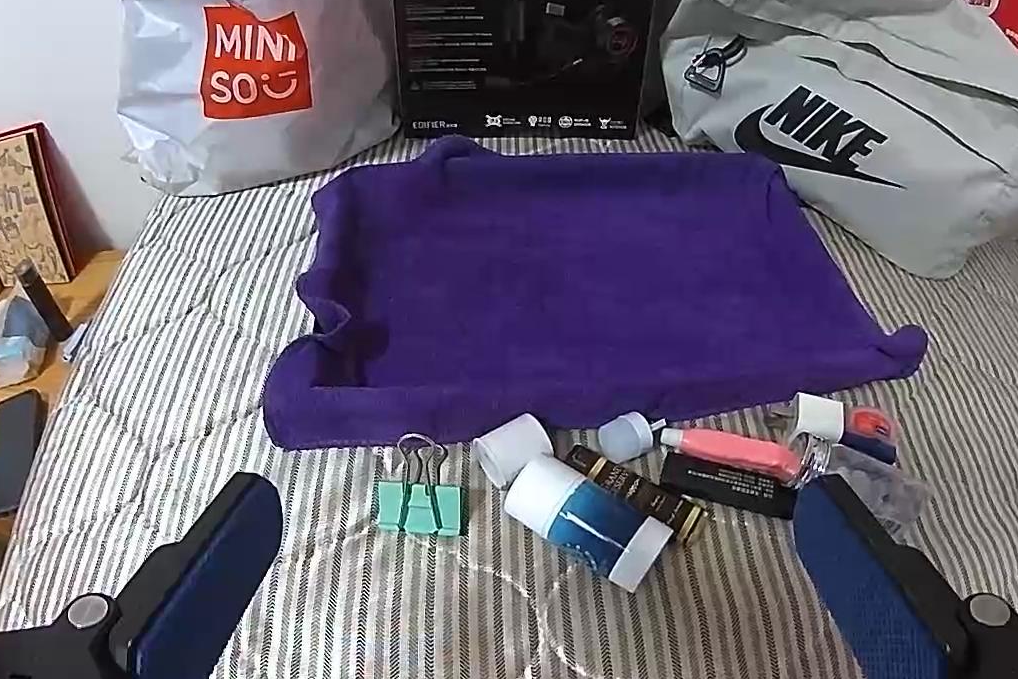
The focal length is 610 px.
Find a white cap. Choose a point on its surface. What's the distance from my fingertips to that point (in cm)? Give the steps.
Where the fingertips would meet: pixel (538, 463), depth ≈ 13.1 cm
White cap: pixel (517, 441), depth ≈ 29.2 cm
Forward = object depth - fingertip depth = 29.2 - 13.1 = 16.1 cm
Right of the fingertips ≈ -1.0 cm
Down from the fingertips ≈ 3.2 cm
Total distance = √(forward² + right² + down²) = √(16.1² + (-1.0)² + 3.2²) = 16.4 cm
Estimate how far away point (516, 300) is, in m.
0.385
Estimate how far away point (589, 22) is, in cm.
44.8
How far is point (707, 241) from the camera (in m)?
0.430
